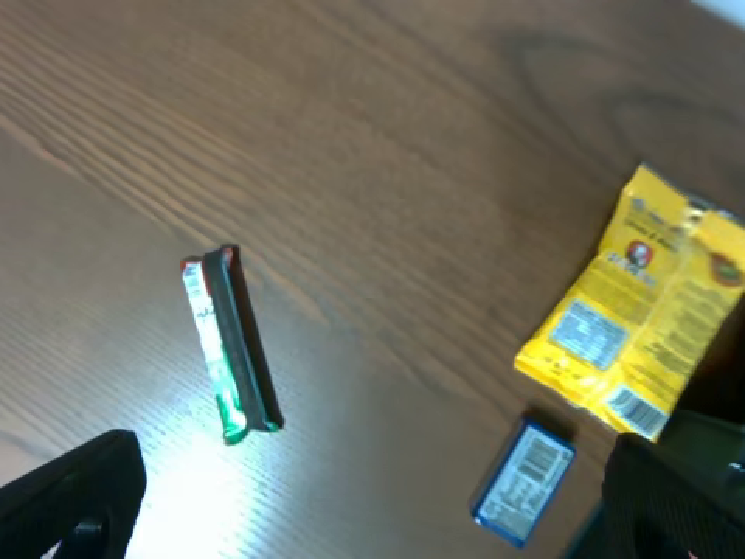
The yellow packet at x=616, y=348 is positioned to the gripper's right.
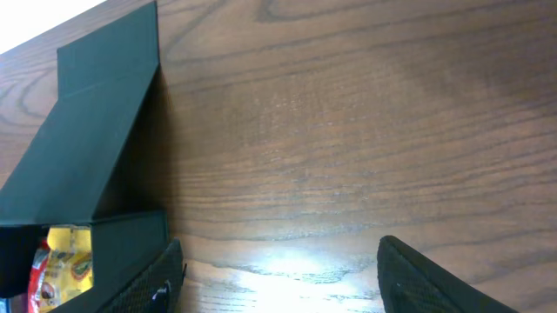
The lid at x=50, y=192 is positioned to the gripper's left.
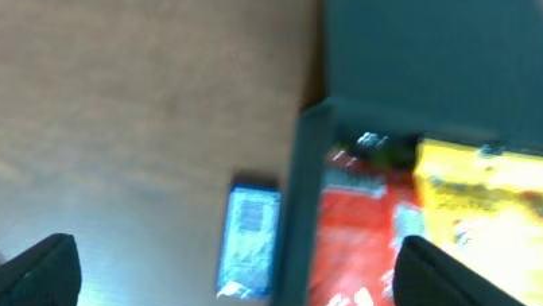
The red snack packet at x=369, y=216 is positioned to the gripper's right.
